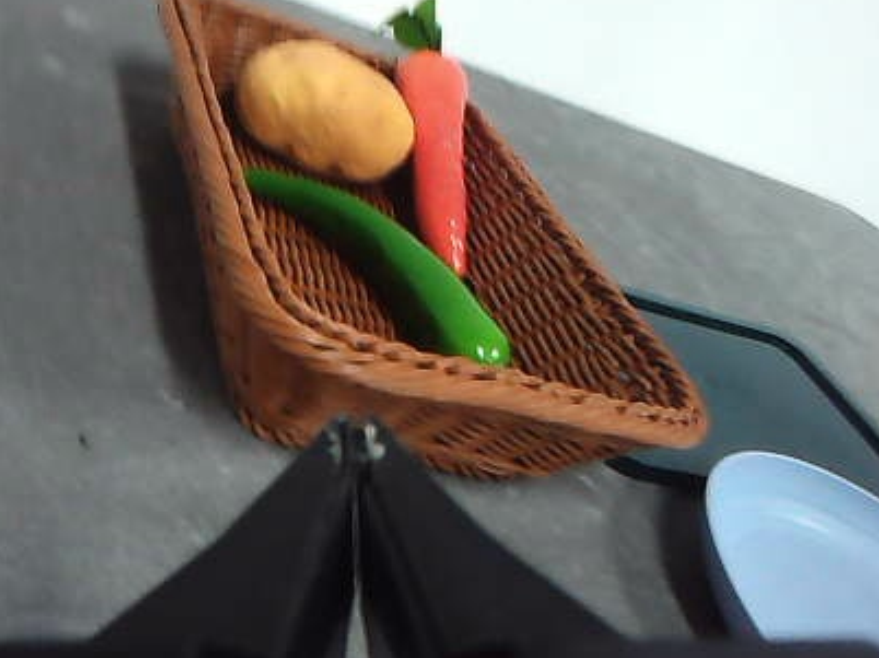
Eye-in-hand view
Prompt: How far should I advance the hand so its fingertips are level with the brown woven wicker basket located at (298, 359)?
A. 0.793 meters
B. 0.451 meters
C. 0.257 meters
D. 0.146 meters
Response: D.

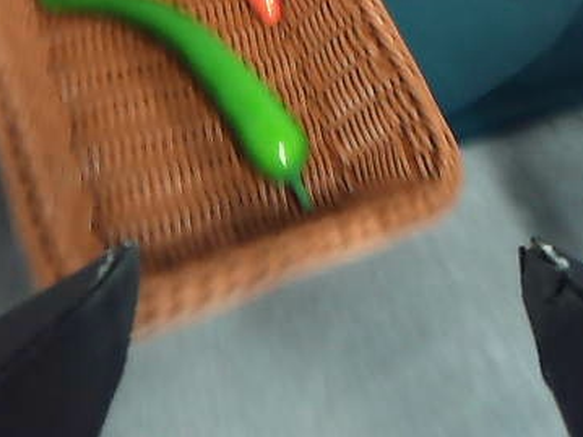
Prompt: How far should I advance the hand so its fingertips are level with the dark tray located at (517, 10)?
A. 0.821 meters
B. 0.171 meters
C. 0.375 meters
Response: C.

